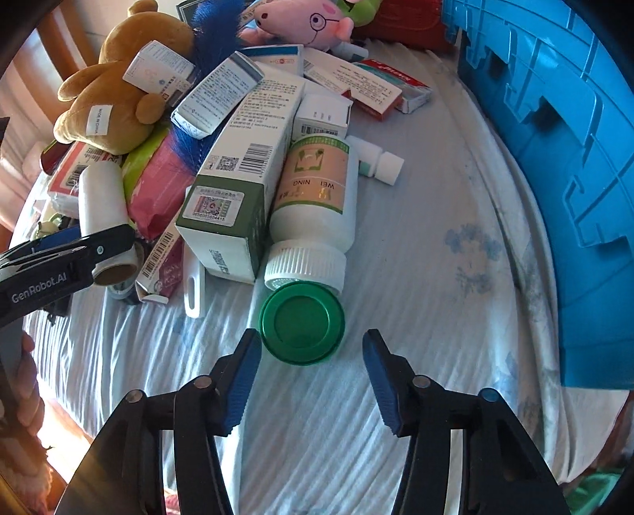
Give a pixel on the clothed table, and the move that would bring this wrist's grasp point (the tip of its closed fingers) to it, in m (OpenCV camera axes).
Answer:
(436, 301), offset (0.084, -0.015, 0.022)

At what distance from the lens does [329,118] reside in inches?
5.51

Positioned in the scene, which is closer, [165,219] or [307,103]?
[307,103]

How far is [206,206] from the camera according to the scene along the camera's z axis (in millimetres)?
99

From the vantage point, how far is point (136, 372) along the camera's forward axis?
0.467 feet

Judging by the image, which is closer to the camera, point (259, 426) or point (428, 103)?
point (259, 426)

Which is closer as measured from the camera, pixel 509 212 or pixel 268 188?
pixel 268 188

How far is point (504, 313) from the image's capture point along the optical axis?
0.440 ft

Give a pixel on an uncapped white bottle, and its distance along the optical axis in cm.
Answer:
[313, 198], 12.7 cm

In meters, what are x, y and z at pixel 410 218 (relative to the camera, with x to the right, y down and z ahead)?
(0.075, -0.039, 0.173)

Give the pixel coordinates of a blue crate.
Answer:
(563, 131)

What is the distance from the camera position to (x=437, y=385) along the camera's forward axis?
70 millimetres

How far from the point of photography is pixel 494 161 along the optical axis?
0.560 feet

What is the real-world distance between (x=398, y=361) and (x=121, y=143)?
24.5cm

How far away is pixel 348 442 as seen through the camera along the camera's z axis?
124mm

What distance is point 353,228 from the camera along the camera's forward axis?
0.441 feet

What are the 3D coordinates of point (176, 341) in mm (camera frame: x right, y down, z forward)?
(-97, 51, 151)

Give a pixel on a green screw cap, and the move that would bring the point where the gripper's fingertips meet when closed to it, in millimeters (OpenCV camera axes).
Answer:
[302,323], offset (-6, -12, -17)

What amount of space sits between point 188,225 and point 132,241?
8.3 centimetres

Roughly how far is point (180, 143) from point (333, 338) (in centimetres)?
16.4
